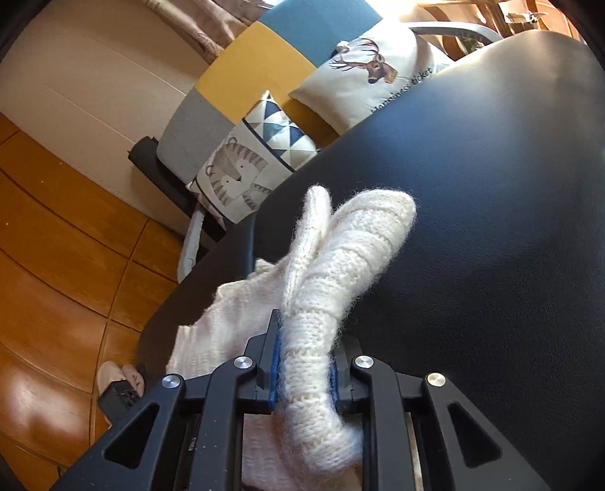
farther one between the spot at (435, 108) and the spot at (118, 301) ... the spot at (118, 301)
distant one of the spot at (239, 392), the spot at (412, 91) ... the spot at (412, 91)
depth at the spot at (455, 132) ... 21.4 cm
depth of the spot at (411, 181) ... 23.1 cm
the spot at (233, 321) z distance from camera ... 27.4 cm
